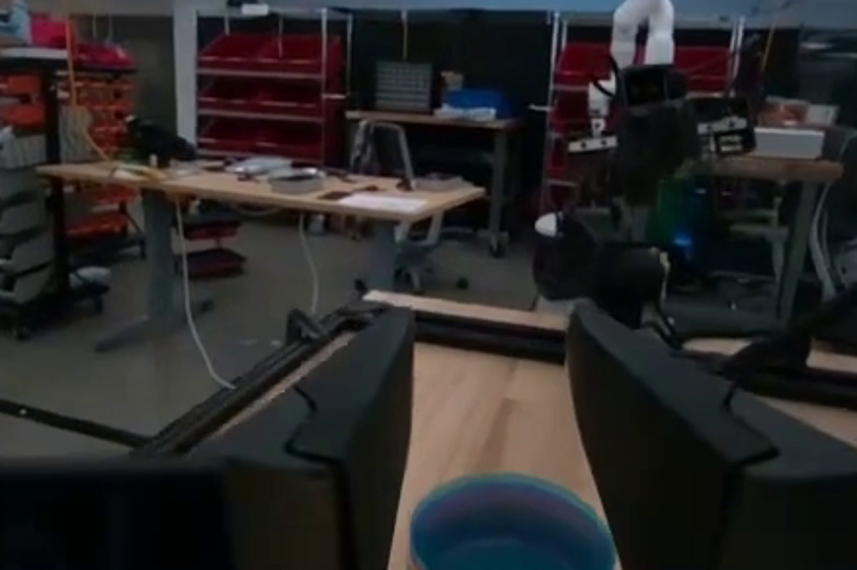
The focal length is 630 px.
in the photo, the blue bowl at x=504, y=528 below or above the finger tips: below
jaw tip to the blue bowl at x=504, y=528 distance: 35.6 centimeters
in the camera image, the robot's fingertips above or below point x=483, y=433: above
